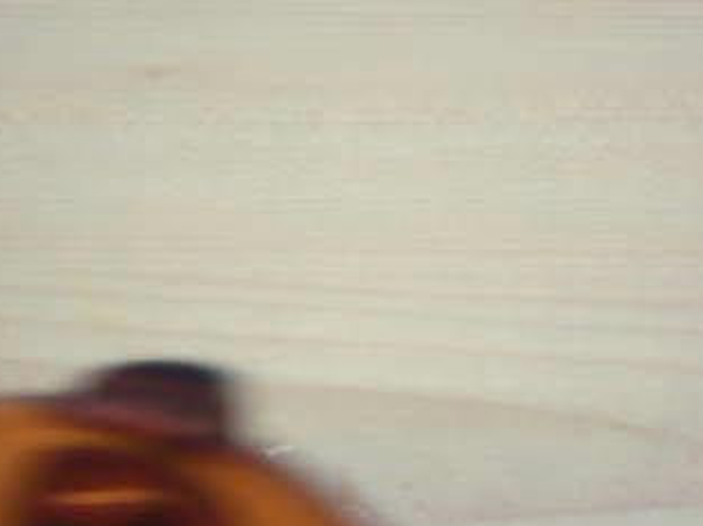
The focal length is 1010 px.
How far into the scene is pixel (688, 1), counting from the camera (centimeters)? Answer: Its depth is about 25.8 centimeters.
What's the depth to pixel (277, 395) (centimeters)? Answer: Pixel (277, 395) sits about 15.7 centimeters away.
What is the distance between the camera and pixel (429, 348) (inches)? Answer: About 6.5 inches.
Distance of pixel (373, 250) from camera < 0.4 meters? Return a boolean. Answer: True
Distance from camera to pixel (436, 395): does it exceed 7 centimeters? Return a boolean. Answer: True
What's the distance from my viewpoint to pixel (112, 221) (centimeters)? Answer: About 19.3 centimeters from the camera.
